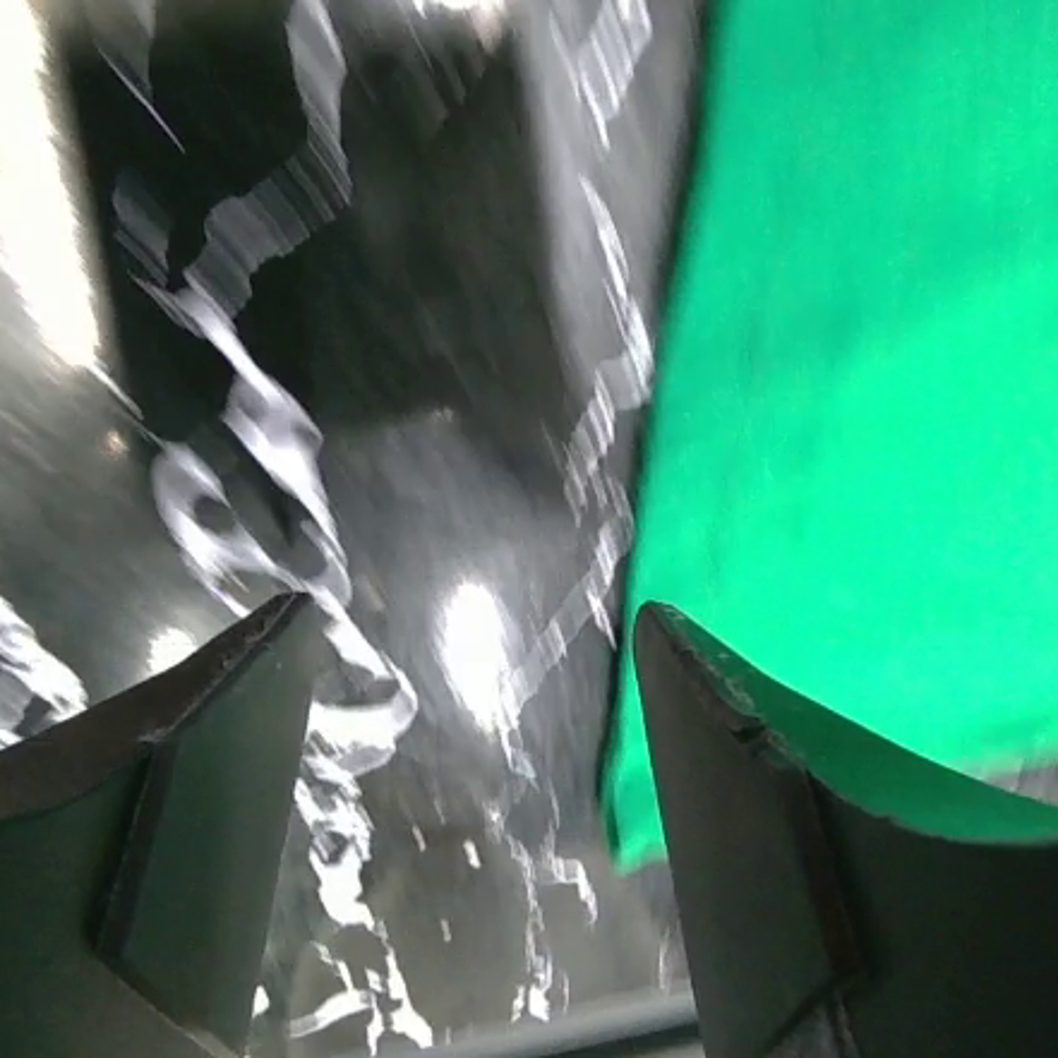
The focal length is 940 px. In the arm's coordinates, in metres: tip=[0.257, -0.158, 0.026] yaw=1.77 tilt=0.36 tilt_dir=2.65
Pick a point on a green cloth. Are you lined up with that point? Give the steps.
Green cloth: at (948, 471)
Spot straight below the gripper: (449, 549)
Offset right in the picture ≈ 0.095 m
Offset up in the picture ≈ 0.006 m
Picture right, in the arm's axes = (cos(yaw), sin(yaw)) = (cos(1.77), sin(1.77)) = (-0.198, 0.980)
Picture up, in the arm's axes = (-sin(yaw), cos(yaw)) = (-0.980, -0.198)
Move = offset right × picture right + offset up × picture up = 0.095 × (-0.198, 0.980) + 0.006 × (-0.980, -0.198) = (-0.025, 0.092) m
Target = tip + move = (0.257, -0.158) + (-0.025, 0.092) = (0.232, -0.066) m
Distance to move = √((-0.025)² + 0.092²) = 0.095 m
Lined up (within 0.02 m)? 0.095 ≥ 0.02, so no
